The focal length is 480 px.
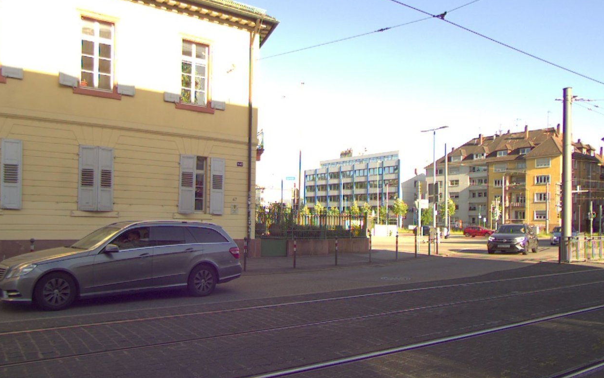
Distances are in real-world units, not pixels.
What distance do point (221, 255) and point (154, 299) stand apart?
1743mm

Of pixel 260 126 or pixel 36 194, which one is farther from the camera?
pixel 260 126

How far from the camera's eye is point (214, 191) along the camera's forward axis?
57.5 ft

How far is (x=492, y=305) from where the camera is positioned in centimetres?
832

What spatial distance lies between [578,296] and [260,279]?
669 cm

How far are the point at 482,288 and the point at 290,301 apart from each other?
4.54 m

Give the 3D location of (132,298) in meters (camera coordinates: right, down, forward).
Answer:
(-3.20, 1.97, 8.57)

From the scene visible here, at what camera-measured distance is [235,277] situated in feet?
32.9

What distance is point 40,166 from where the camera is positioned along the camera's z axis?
14.0 meters

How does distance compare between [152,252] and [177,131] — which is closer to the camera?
[152,252]

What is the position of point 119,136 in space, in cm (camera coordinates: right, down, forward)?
(-614, -169, 1549)

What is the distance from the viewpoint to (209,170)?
17.5 meters

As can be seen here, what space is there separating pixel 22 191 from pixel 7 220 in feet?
3.04

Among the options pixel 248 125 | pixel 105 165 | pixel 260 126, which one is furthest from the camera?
pixel 260 126

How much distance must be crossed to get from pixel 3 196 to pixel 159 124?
5.48 m

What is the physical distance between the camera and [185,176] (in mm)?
16719

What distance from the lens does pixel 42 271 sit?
7.79 m

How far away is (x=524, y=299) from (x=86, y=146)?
12729mm

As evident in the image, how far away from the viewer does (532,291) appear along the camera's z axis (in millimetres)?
10044

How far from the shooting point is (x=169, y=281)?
896 centimetres

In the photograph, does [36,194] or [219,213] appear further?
[219,213]

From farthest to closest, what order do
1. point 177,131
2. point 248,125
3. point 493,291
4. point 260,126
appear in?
point 260,126
point 248,125
point 177,131
point 493,291

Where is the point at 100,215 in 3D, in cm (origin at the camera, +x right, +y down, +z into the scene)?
(-663, 81, 1498)
